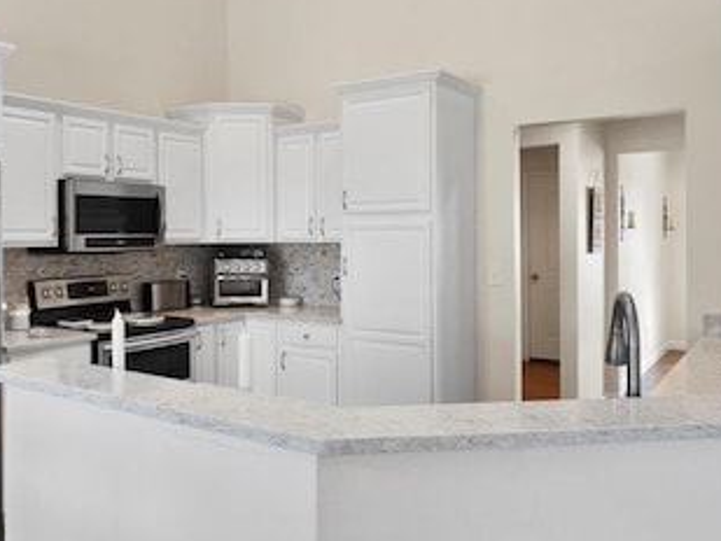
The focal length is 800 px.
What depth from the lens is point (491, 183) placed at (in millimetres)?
4782

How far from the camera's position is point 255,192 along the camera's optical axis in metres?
5.19

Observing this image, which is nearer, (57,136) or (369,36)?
(57,136)

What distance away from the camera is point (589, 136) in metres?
6.73

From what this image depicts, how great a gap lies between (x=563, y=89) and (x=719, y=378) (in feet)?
6.77

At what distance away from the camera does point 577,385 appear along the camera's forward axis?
611cm

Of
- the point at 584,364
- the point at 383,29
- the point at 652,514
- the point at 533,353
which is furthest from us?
the point at 533,353

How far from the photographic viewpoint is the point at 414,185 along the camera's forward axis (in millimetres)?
4419

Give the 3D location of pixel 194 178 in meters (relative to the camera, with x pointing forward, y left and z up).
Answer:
(5.12, 1.09, 0.61)

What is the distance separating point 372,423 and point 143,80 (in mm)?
4143

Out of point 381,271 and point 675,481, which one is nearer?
point 675,481

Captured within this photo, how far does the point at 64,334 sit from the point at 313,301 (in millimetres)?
1993

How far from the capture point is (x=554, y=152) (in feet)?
26.6

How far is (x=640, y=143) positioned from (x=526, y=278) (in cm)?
200

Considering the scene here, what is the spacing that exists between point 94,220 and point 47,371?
2.61 meters

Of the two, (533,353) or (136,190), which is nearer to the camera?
(136,190)

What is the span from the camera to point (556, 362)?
831 centimetres

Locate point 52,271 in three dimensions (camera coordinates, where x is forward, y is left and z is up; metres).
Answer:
(4.46, 1.81, -0.01)

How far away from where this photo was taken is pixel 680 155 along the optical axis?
10.1 m

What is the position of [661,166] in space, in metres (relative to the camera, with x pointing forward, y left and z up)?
(9.82, -3.40, 1.21)

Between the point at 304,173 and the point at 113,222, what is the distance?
130cm

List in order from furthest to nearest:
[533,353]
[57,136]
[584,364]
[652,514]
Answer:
[533,353] → [584,364] → [57,136] → [652,514]

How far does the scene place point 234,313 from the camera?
5065 mm
